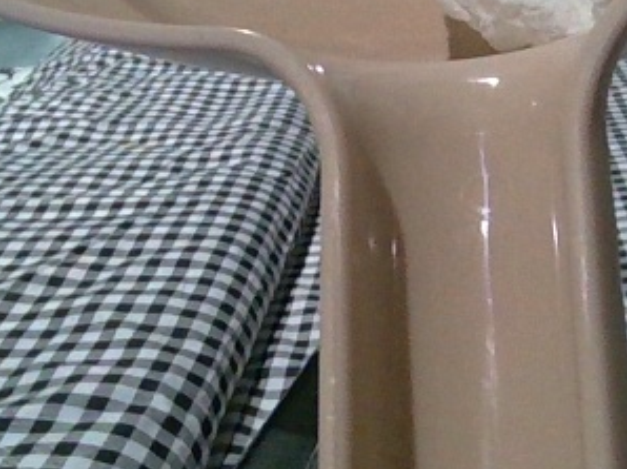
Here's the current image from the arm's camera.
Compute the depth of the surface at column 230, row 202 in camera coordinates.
roughly 70.9 cm
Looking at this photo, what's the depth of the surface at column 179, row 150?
roughly 86.0 cm
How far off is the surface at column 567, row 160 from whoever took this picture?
roughly 8.0 cm
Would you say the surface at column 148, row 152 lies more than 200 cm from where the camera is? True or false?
false
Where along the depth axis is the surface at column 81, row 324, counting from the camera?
roughly 55.0 cm
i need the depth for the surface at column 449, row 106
roughly 9.4 cm
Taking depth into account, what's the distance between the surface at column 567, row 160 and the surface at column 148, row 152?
roughly 80.5 cm
